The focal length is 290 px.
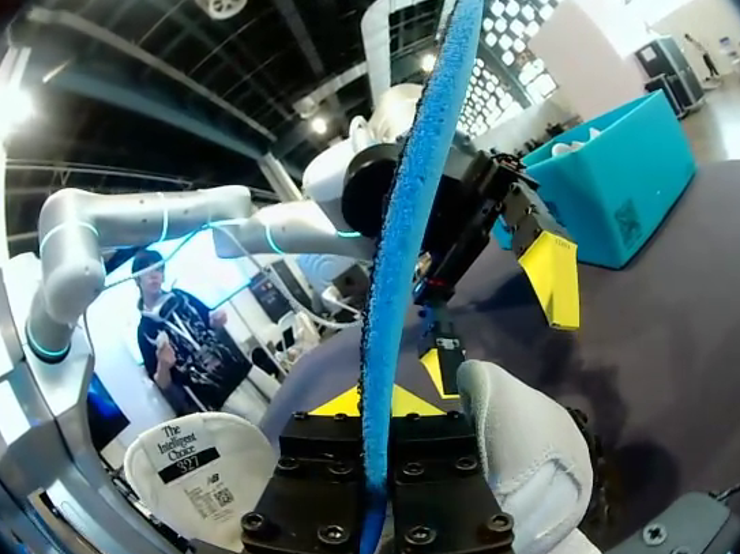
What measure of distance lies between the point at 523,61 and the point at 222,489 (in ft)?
23.545

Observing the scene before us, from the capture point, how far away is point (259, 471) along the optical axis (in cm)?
11.8

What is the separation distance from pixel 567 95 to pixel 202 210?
653.7cm

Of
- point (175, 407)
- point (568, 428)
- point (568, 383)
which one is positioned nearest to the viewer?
point (568, 428)

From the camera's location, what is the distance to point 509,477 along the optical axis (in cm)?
6.2

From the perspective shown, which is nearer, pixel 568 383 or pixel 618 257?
pixel 568 383

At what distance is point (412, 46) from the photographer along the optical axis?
4.866m

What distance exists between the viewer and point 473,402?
8.5 centimetres

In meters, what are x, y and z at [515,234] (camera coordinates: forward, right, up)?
(0.124, 0.070, 0.021)

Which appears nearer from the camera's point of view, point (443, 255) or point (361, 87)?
point (443, 255)

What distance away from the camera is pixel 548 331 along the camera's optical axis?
25.0 cm

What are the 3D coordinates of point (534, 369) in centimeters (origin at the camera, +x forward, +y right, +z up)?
(22.0, 14.9, -8.4)

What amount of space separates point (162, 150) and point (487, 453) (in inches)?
222.23

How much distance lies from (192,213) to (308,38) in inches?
201.78

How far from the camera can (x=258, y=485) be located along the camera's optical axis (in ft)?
0.379

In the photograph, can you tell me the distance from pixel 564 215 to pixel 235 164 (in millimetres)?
6627

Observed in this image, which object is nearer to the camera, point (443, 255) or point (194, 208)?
point (443, 255)

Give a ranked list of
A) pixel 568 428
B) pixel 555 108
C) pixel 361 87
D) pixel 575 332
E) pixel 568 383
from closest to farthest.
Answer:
1. pixel 568 428
2. pixel 568 383
3. pixel 575 332
4. pixel 555 108
5. pixel 361 87

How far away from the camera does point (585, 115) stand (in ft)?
12.447

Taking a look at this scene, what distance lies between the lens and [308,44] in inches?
147.22

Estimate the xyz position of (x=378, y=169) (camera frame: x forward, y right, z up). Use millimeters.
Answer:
(178, 5, 70)

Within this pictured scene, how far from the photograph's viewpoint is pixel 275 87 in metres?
4.430

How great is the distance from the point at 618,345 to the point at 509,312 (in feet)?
0.583
